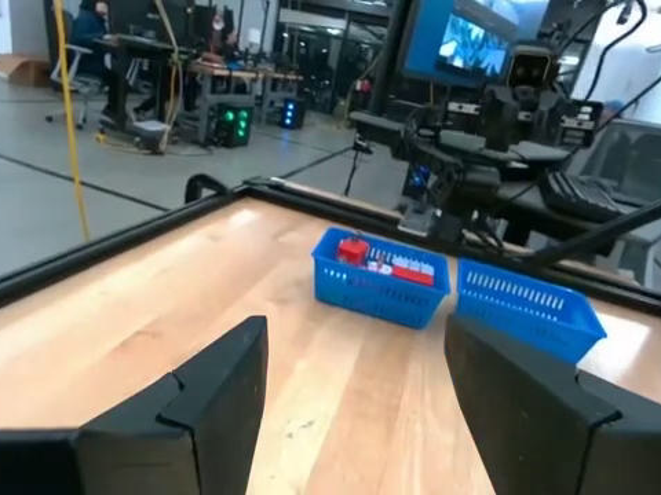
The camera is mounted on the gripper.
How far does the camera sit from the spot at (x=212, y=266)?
531 mm
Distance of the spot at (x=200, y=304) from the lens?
448 mm
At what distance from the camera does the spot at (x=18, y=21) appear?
5206 mm
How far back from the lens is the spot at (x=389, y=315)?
495 mm
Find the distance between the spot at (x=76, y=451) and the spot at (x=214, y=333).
388 mm
